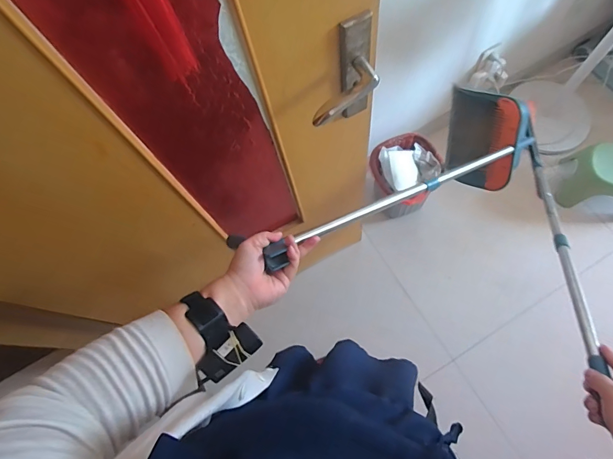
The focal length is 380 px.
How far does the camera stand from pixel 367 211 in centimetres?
63.6

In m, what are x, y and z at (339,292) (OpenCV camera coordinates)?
(0.127, 0.237, 1.408)

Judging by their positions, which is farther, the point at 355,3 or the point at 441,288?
the point at 441,288

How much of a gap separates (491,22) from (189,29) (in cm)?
110.5

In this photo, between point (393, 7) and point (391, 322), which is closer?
point (393, 7)

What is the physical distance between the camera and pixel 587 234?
1.41 m

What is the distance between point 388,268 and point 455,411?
556 mm

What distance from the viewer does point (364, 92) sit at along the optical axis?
1.906 ft

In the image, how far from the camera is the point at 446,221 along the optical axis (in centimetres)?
149.1

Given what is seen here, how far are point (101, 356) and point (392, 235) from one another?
125.8 centimetres

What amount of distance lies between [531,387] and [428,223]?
2.206ft

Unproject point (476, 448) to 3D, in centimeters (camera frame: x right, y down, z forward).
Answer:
(58.7, 75.2, 126.0)

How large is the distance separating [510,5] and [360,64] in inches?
35.31

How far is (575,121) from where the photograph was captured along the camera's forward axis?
148.7cm

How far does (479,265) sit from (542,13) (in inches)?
35.98

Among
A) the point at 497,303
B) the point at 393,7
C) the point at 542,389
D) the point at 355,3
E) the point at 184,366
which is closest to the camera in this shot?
the point at 184,366

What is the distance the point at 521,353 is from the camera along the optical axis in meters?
1.27

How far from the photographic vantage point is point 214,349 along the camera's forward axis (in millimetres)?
437

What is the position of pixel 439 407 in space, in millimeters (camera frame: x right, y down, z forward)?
(468, 623, 1288)

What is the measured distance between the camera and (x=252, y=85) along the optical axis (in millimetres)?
571

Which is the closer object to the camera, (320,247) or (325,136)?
(325,136)

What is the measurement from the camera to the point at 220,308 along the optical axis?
46.4 centimetres

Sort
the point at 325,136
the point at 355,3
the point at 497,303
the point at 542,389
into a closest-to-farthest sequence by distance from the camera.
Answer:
the point at 355,3
the point at 325,136
the point at 542,389
the point at 497,303
